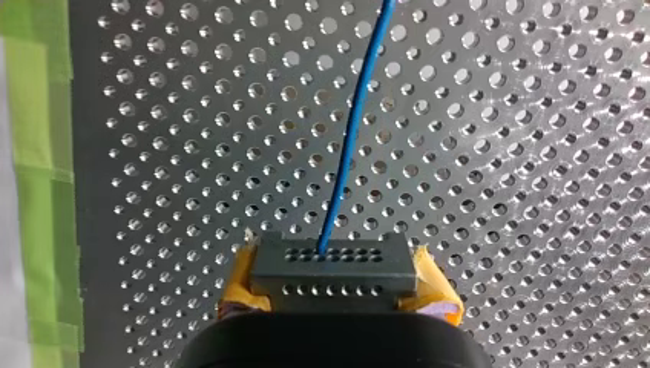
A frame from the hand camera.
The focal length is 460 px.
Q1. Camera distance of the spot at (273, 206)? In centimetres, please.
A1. 30.6

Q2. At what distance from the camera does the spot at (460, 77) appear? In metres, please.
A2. 0.271

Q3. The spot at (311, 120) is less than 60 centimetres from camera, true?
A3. Yes

